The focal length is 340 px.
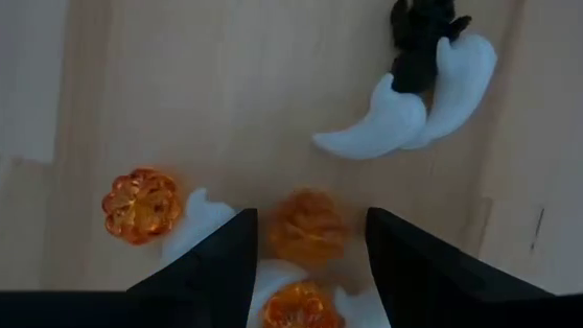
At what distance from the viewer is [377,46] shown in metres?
0.10

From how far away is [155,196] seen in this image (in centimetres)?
10.1

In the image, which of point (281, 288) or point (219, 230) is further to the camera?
point (281, 288)

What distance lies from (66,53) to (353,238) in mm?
109

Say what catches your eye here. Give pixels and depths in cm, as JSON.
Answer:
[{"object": "orange pumpkin", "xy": [305, 226], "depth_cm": 10.6}]

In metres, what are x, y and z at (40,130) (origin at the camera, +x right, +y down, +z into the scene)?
(-0.082, -0.011, 0.107)

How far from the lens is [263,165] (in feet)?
0.36

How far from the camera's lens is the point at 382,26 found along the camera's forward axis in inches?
4.09

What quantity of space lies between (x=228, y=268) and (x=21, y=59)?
0.10 metres

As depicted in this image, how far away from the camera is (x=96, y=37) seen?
0.341 feet

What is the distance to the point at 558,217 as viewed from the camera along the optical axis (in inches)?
4.38

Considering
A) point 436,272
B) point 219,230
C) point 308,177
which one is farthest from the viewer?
point 308,177

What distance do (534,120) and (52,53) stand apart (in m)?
0.15

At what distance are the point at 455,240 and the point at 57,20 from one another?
0.474ft

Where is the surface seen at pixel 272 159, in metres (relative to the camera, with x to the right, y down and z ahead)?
(-0.006, -0.001, 0.108)

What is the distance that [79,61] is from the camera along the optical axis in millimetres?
105

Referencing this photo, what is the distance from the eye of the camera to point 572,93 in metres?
0.11

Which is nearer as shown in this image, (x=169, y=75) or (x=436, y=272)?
(x=436, y=272)
